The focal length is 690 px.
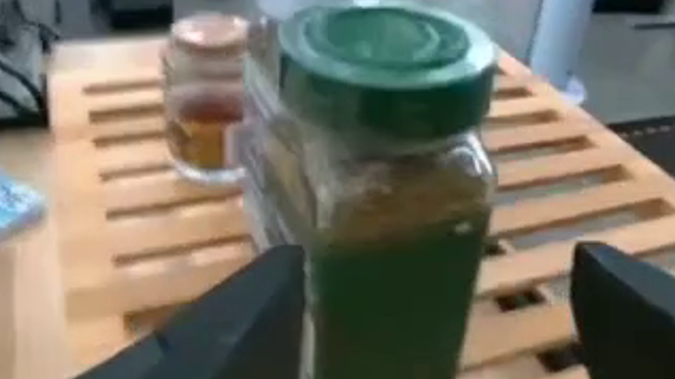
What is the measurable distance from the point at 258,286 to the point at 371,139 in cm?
4.9

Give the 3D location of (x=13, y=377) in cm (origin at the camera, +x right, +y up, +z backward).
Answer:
(-18.1, -10.6, -40.0)

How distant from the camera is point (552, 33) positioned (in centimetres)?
221.4

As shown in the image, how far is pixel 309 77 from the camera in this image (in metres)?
0.126

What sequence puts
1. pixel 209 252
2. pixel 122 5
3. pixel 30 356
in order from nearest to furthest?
pixel 209 252 < pixel 30 356 < pixel 122 5

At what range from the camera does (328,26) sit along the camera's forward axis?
0.137 meters

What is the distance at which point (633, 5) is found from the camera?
119.57 inches

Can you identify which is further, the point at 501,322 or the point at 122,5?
the point at 122,5

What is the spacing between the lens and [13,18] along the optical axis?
734 mm

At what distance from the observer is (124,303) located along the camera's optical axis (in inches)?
8.67

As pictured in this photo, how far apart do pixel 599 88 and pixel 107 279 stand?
2.446m

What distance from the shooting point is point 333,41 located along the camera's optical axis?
13.3 centimetres

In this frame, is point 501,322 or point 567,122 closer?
point 501,322

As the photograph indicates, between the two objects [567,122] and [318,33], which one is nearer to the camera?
[318,33]

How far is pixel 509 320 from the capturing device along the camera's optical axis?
8.64 inches

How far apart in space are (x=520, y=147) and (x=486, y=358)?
0.136 meters

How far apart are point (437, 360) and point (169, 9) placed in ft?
8.691

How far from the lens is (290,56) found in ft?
0.422

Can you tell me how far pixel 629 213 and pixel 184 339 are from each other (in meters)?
0.249

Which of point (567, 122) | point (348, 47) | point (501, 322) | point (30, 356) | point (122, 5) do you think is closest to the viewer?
point (348, 47)

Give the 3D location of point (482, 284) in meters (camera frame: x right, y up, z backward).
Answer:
(0.049, -0.032, -0.233)

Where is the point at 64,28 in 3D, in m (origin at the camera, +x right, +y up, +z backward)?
(-0.845, 0.502, -2.173)

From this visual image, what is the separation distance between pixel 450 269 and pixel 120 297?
0.393ft
